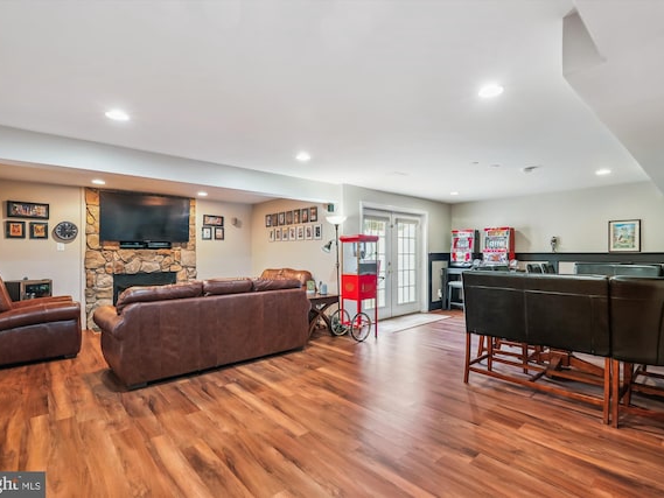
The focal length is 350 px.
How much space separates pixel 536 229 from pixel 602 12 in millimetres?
6010

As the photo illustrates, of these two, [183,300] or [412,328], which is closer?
[183,300]

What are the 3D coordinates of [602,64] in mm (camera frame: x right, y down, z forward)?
(1252, -852, 1585)

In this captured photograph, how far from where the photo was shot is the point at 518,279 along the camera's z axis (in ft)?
9.14

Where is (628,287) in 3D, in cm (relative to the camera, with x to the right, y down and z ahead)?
(198, 26, 229)

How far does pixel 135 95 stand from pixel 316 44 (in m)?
1.42

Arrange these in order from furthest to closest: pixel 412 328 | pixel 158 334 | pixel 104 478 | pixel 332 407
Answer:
pixel 412 328 > pixel 158 334 > pixel 332 407 > pixel 104 478

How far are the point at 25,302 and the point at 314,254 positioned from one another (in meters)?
3.92

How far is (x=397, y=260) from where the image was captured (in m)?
6.65

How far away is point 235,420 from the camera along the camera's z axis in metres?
2.53

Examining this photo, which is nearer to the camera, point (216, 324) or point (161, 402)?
point (161, 402)

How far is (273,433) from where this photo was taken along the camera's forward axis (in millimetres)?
2354

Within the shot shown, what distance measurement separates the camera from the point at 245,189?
15.1 feet

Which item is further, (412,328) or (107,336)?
(412,328)

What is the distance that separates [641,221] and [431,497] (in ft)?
19.7

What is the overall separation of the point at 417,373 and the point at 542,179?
3.60 metres

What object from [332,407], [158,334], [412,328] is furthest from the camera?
[412,328]

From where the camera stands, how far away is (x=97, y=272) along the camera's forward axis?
5964mm

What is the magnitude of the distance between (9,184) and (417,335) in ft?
21.3

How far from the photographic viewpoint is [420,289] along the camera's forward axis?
23.4ft

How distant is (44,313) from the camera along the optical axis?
12.5 feet

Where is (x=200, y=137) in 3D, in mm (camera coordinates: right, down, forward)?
(-1253, -1067, 3339)

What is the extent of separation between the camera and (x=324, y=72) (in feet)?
6.97
